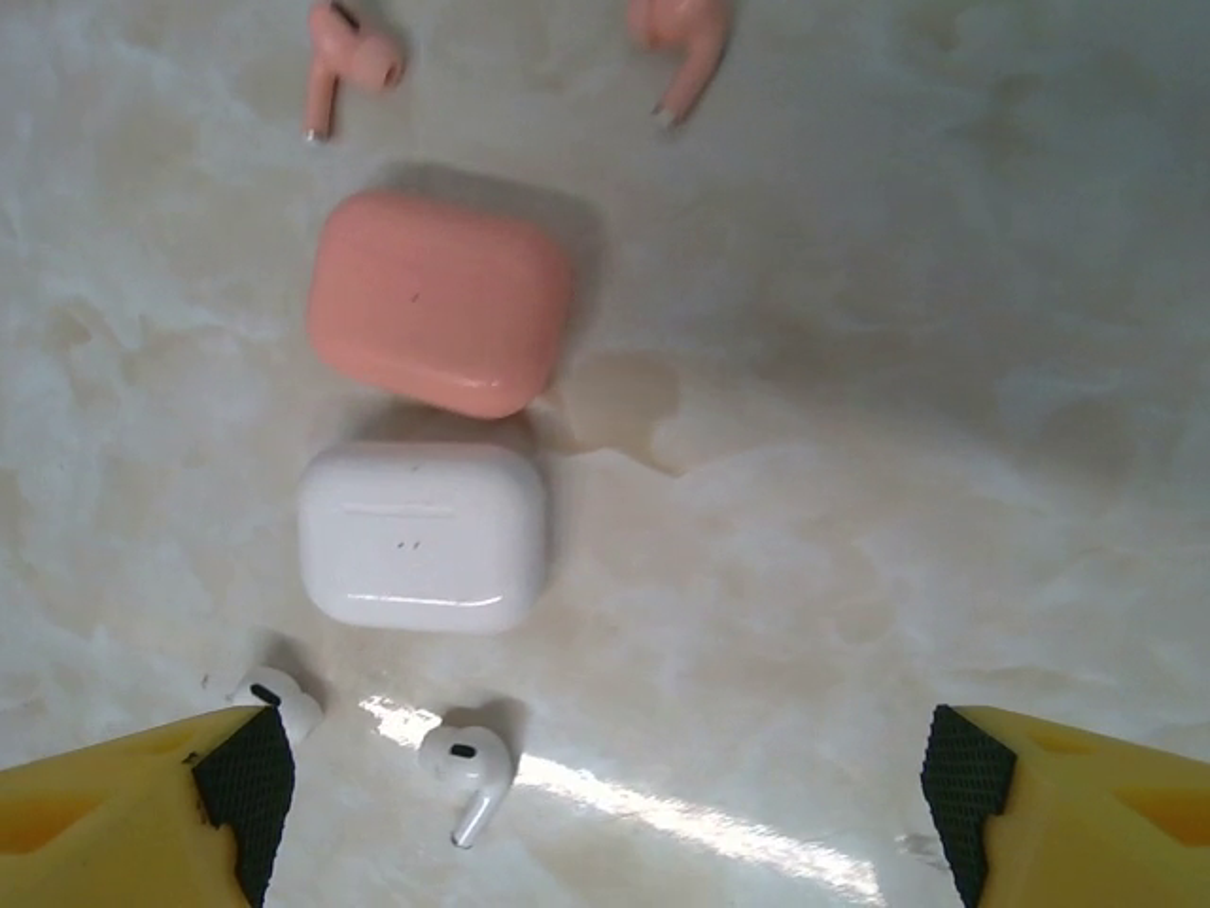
<question>Any idea how wide the pink charging case seen at (439, 301) is? In centimeters, please. Digits only.</question>
<answer>5.7</answer>
<question>Grasp planning: width of the white charging case seen at (422, 538)? In centimeters, please. Digits only.</question>
<answer>5.8</answer>
<question>Estimate the distance from the camera to the pink earbud seen at (350, 55). In centimeters, please. Digits only.</question>
<answer>17.1</answer>
